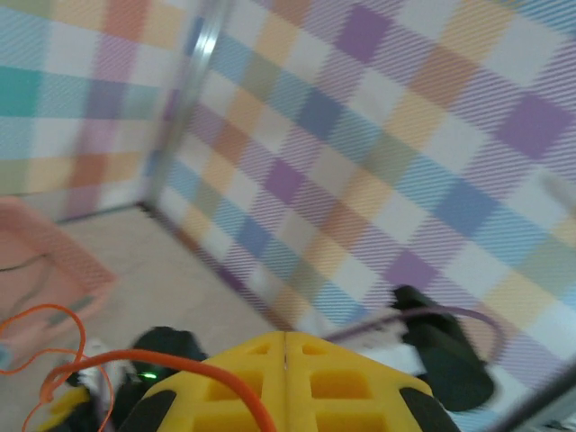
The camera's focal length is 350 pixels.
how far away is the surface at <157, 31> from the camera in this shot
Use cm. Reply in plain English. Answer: From where the picture was taken, the surface at <157, 31> is about 73.8cm away.
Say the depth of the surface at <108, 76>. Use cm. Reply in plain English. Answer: Relative to the camera, the surface at <108, 76> sits at a depth of 71.0cm.
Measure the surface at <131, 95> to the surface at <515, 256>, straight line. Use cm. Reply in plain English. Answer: The segment joining the surface at <131, 95> and the surface at <515, 256> has a length of 85.1cm.
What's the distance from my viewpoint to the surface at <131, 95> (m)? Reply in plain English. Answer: The distance between the lens and the surface at <131, 95> is 0.786m.
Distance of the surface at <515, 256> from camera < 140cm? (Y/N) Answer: Y
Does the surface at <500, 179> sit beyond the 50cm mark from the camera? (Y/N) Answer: Y
